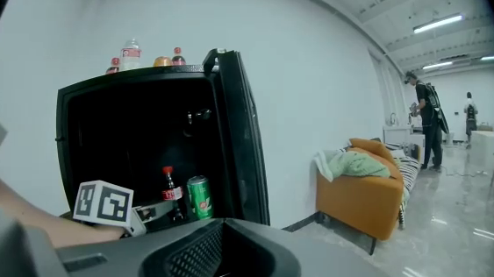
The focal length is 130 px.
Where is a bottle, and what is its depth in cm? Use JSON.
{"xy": [172, 193], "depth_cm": 33.5}
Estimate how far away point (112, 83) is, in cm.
19.0
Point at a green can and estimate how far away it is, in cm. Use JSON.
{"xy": [197, 185], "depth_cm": 33.4}
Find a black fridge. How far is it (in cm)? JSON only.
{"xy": [135, 137], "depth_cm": 45.1}
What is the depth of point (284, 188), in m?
0.956
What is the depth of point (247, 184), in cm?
24.4
